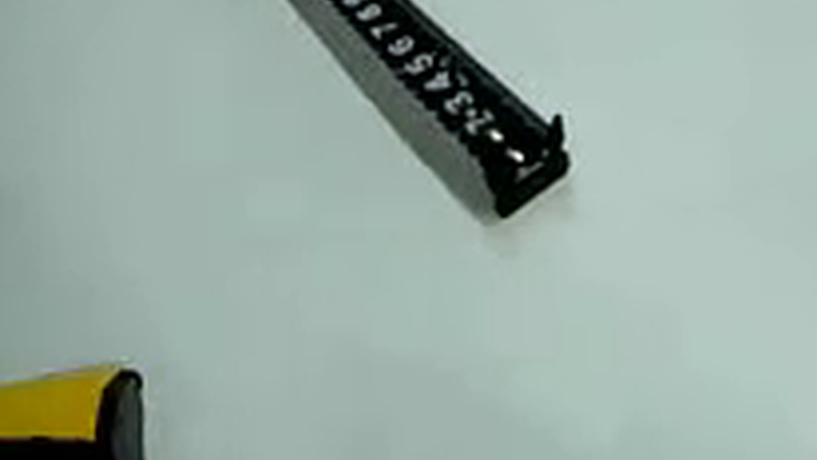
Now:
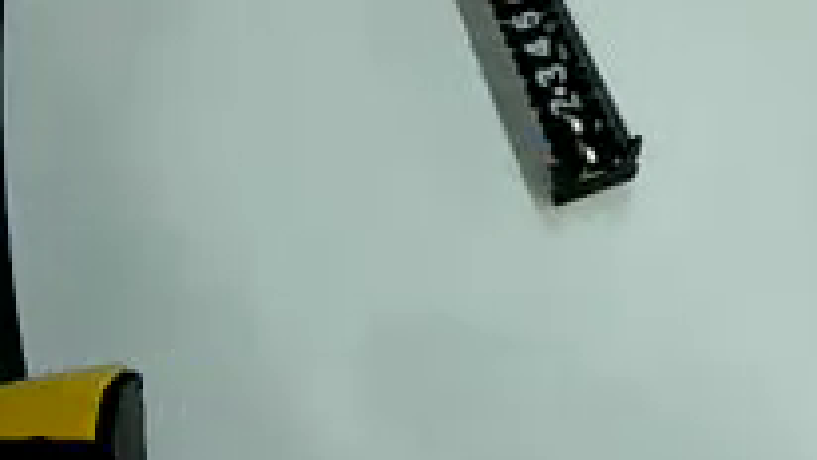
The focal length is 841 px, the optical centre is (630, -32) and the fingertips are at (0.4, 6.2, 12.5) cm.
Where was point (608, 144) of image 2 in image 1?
[532, 141]
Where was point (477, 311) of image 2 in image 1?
[449, 336]
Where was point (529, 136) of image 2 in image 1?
[453, 159]
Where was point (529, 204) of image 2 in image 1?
[469, 221]
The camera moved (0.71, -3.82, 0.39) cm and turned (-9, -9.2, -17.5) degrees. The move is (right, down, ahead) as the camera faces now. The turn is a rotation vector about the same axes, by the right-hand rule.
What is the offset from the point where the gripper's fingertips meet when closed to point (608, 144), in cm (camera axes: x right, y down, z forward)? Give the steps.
In image 1: (532, 141)
Lens distortion: small
Corrected for the turn = (532, 141) rotated by (9, 9.2, 17.5) degrees = (640, -9)
Parallax in y = -9 - 144 = -153 px
Pixels from centre = -9 - (-32) = 23 px
Depth = (focal length × move down - pixels from centre × move ahead) / parallax = (841 × (-3.82) - 23 × 0.39) / (-153) = (-3212.62 - 8.97) / (-153) = -3221.59 / (-153) = 21.1 cm
Right of the camera = (x - centre x) × depth / focal length = (608 - 630) × 21.1 / 841 = -0.6 cm
Down from the camera = (y - centre y) × depth / focal length = (144 - (-32)) × 21.1 / 841 = 4.4 cm
From the fingertips = (right, down, depth) - fingertips = (-0.6, 4.4, 21.1) - (0.4, 6.2, 12.5) = (-1.0, -1.8, 8.6) cm
If I closed now, would that point be between the fingertips? no
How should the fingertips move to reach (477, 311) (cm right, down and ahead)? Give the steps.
In image 1: (449, 336)
Lens distortion: large, but it mostly cancels out here
Corrected for the turn = (449, 336) rotated by (9, 9.2, 17.5) degrees = (516, 136)
Parallax in y = 136 - 311 = -175 px
Pixels from centre = 136 - (-32) = 168 px
Depth = (focal length × move down - pixels from centre × move ahead) / parallax = (841 × (-3.82) - 168 × 0.39) / (-175) = (-3212.62 - 65.52) / (-175) = -3278.14 / (-175) = 18.7 cm
Right of the camera ≈ -3.7 cm
Down from the camera ≈ 8.2 cm
From the fingertips = (right, down, depth) - fingertips = (-3.7, 8.2, 18.7) - (0.4, 6.2, 12.5) = (-4.1, 2.0, 6.2) cm
If I closed now, would that point be between the fingertips? no
